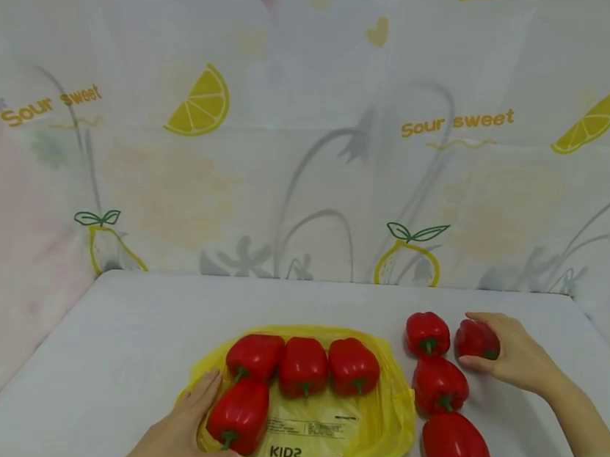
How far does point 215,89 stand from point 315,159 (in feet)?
0.584

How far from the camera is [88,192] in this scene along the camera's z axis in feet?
2.127

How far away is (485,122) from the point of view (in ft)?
1.602

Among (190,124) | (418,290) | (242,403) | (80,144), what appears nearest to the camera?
(242,403)

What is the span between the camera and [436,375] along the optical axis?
46.7 cm

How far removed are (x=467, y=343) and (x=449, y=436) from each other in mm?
170

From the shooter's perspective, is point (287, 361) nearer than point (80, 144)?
Yes

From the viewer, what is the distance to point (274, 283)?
28.07 inches

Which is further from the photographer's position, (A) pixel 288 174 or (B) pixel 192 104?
(A) pixel 288 174

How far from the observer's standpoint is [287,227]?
0.643 metres

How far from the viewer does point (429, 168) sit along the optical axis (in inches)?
21.84

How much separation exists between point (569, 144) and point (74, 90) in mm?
741

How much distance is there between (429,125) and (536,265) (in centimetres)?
39.3

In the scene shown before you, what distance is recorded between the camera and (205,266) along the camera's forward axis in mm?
710

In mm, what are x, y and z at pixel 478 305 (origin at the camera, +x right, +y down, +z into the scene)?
(356, 177, 680)

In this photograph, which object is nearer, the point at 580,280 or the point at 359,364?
the point at 359,364

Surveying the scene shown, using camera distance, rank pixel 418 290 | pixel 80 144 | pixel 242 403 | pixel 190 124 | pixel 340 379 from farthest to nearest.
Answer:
1. pixel 418 290
2. pixel 80 144
3. pixel 190 124
4. pixel 340 379
5. pixel 242 403

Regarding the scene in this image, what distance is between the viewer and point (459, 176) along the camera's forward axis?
549 millimetres

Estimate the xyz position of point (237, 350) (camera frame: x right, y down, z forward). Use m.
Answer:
(-0.096, 0.193, 0.499)

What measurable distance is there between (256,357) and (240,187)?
0.982 feet

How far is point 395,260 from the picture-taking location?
668 millimetres

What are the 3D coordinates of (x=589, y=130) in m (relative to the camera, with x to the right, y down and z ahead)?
(0.432, -0.166, 0.495)

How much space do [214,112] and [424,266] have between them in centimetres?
47.7
